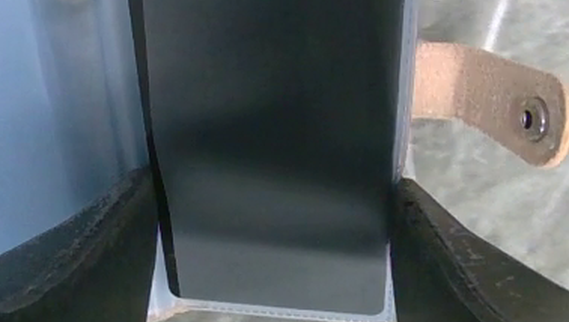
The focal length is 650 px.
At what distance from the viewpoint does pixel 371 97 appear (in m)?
0.128

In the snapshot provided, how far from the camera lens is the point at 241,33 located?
0.408 ft

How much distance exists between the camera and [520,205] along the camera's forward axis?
220 mm

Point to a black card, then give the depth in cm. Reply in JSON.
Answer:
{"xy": [271, 92], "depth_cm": 13.0}

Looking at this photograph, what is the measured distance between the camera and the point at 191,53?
127 millimetres

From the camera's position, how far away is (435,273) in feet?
0.321

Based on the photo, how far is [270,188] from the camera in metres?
0.142

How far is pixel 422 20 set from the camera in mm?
169

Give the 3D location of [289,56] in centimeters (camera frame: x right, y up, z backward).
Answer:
(0.1, 2.0, -12.6)

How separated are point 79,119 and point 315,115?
4.9 centimetres

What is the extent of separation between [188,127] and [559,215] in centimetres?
15.5

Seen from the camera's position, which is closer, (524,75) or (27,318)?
(27,318)

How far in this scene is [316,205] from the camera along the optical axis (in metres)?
0.143

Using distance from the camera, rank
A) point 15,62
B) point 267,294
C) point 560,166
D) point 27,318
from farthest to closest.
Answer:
1. point 560,166
2. point 267,294
3. point 15,62
4. point 27,318

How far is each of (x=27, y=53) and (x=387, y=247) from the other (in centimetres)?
8.6

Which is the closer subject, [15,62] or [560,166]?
[15,62]

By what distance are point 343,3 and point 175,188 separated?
0.182ft

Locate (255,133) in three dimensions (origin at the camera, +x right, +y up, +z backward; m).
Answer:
(-0.006, 0.006, -0.135)
